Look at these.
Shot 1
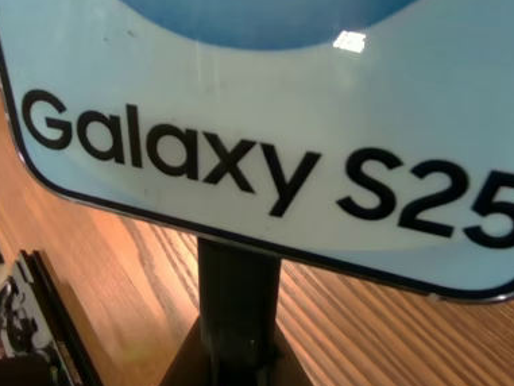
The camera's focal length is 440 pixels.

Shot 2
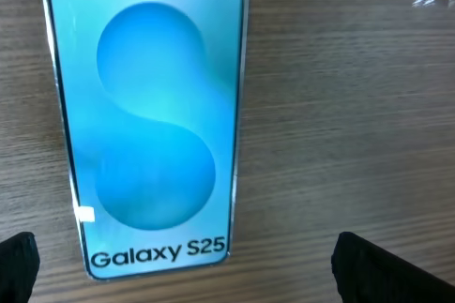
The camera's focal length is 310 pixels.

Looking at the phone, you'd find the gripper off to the right in this shot.
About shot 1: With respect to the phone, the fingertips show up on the left side of the frame.
